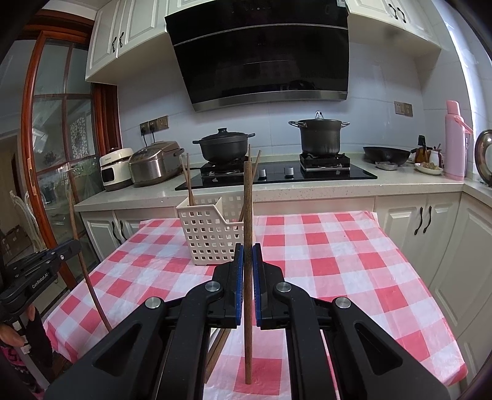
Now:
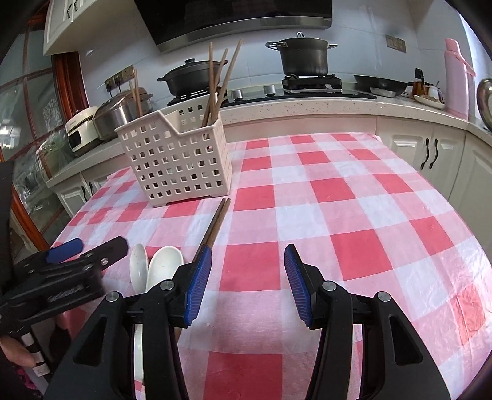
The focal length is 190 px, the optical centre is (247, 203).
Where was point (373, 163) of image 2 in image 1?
[361, 243]
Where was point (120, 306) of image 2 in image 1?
on the gripper
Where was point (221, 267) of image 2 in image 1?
hidden
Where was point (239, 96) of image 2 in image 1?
[263, 175]
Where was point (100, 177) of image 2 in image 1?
[132, 219]
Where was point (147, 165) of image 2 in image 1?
[197, 237]
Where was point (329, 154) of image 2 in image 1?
[329, 235]
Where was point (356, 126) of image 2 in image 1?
[357, 204]
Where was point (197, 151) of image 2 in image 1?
[237, 235]
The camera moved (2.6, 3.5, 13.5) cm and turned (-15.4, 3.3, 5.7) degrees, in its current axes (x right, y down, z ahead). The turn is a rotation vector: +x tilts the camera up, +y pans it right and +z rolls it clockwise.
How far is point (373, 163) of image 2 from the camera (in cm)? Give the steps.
Match in image 1: (361, 243)
Lens distortion: too large to triangulate
Estimated depth ≈ 29.6 cm
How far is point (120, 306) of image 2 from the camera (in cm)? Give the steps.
Match in image 1: it moves with the camera, so can't triangulate
Estimated depth ≈ 5.8 cm
